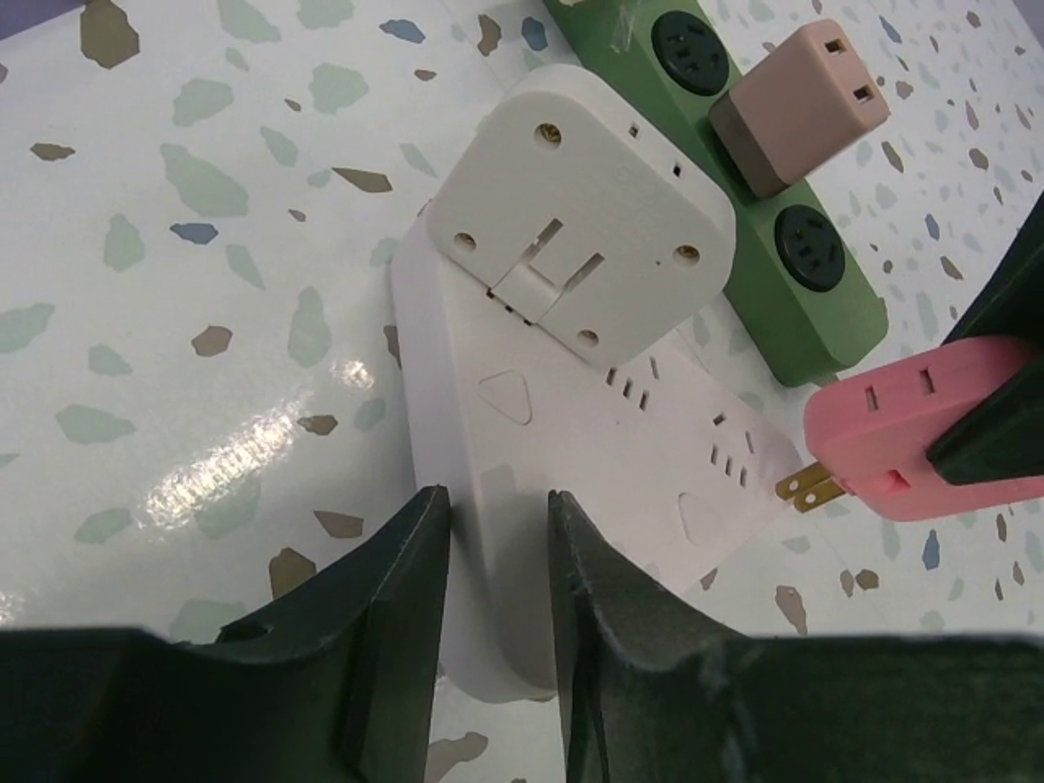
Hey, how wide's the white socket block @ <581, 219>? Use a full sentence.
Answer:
In reality, the white socket block @ <581, 219> is 64 millimetres wide.
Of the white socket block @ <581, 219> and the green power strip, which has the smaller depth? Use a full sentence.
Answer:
Measured from the camera, the closer of the white socket block @ <581, 219> and the green power strip is the white socket block.
